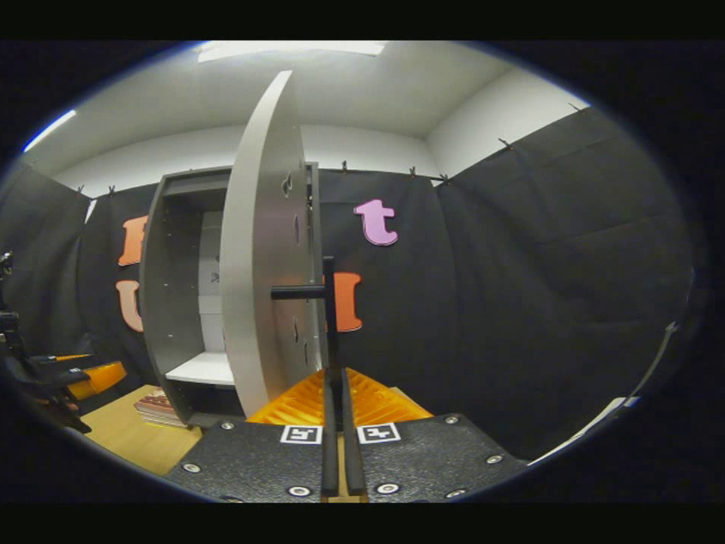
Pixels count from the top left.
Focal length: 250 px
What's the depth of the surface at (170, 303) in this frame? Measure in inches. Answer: 19.3 in
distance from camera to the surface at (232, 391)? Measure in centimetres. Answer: 74.5 cm
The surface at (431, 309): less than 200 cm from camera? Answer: Yes
